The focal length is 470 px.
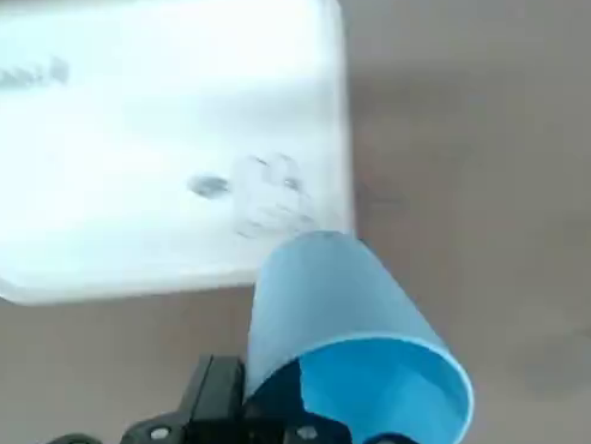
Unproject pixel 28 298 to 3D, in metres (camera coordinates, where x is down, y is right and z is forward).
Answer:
(0.065, -0.230, 0.386)

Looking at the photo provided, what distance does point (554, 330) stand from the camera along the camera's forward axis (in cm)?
40.8

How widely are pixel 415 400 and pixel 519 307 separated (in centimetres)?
27.3

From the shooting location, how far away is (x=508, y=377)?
1.403ft

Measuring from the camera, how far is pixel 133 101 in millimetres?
327

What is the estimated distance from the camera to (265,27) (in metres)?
0.309

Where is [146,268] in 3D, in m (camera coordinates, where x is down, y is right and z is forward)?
(0.038, -0.123, 0.378)

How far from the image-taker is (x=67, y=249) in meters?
0.370

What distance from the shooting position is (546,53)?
320mm

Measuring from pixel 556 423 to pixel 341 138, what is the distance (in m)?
0.355

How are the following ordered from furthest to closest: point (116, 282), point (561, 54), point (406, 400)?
point (116, 282) > point (561, 54) > point (406, 400)

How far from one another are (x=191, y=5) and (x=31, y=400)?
38.7 centimetres

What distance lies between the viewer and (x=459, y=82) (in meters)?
0.326

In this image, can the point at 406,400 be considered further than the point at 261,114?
No

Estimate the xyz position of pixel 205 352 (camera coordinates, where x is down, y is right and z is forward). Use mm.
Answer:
(117, -81, 412)

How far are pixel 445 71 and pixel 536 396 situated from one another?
316 mm

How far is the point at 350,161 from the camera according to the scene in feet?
1.137

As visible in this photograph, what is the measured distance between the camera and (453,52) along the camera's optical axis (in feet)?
1.045

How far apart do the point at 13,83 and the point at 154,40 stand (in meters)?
0.106

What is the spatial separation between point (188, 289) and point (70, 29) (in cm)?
21.1

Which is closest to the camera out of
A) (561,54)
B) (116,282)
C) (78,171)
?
(561,54)

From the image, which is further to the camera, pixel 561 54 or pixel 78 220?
pixel 78 220

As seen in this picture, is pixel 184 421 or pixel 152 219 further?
pixel 152 219
